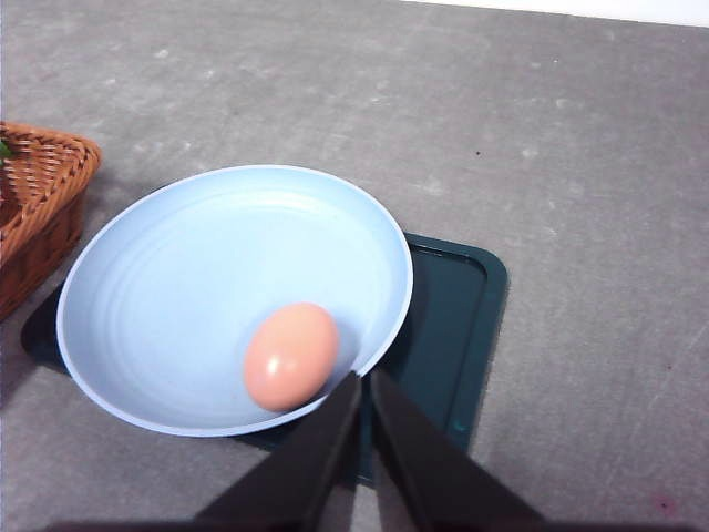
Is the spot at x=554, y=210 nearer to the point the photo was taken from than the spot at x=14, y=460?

No.

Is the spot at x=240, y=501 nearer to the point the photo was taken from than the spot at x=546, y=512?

Yes.

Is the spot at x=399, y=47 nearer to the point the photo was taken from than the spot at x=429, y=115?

No.

